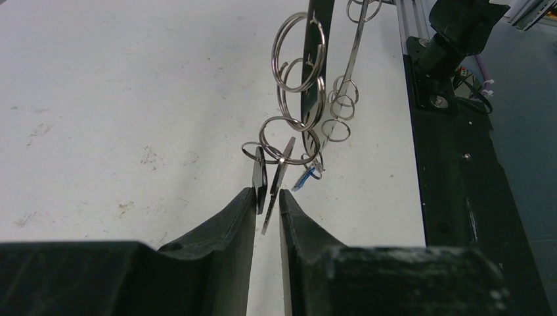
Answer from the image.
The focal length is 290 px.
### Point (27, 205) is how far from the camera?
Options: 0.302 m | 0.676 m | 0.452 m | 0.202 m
0.302 m

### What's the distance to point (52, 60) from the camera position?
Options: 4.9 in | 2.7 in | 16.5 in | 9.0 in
16.5 in

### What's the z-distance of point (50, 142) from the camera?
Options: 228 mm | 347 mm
347 mm

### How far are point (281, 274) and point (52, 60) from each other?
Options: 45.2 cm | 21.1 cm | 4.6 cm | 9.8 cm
45.2 cm

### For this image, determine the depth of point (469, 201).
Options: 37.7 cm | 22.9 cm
37.7 cm

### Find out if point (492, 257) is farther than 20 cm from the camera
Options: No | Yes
Yes

